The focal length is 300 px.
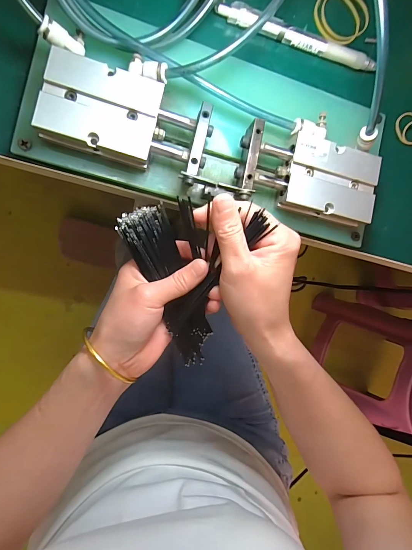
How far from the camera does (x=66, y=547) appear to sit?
19.8cm

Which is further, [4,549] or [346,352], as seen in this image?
[346,352]

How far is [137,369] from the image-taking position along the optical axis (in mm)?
233

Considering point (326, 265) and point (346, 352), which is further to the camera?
point (346, 352)

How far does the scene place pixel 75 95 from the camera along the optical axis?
19.7 centimetres

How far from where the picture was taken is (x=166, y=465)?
12.64 inches

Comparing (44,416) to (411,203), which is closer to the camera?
(44,416)

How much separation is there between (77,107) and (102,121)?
0.060 ft

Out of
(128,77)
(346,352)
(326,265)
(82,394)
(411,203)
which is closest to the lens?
(128,77)

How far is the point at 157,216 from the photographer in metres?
0.230

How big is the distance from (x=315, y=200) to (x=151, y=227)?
0.417 ft

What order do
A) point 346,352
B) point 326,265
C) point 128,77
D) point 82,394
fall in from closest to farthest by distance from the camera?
point 128,77 → point 82,394 → point 326,265 → point 346,352

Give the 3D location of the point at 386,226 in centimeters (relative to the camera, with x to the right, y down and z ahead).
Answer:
(16.6, -4.4, 27.8)

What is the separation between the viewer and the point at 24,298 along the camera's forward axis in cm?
92.2

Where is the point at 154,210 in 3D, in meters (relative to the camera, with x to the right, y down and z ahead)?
(-0.040, -0.050, 0.231)

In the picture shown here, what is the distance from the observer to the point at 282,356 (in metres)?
0.222

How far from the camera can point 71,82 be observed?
19.4 cm

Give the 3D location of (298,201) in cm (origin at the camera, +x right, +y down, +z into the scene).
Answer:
(6.9, -5.5, 22.5)

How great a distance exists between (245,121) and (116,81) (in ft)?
0.318

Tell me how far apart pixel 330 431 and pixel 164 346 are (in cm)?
15.6

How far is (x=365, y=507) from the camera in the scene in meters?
0.249

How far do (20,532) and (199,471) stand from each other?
16.4 cm

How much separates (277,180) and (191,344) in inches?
5.78
